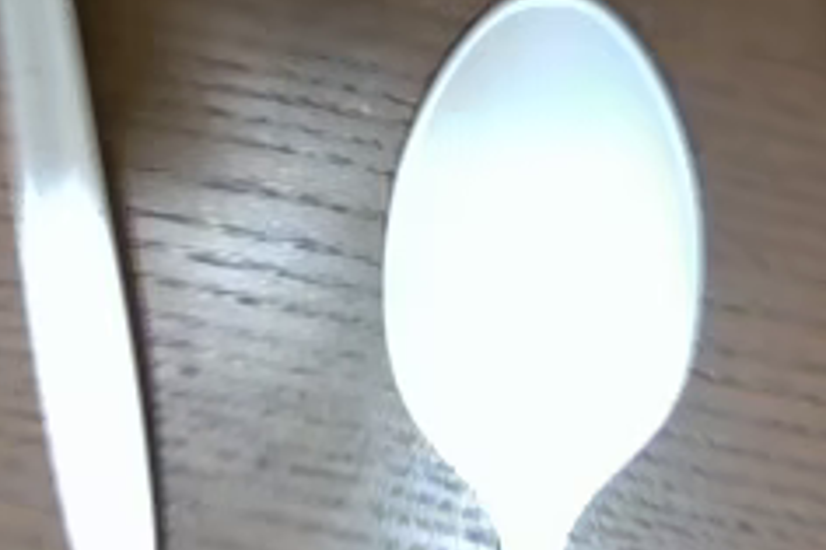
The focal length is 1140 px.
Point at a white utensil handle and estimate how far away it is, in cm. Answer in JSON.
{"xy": [71, 257], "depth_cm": 13.9}
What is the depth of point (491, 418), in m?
0.144
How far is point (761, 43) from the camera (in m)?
0.126
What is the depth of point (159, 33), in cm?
12.9
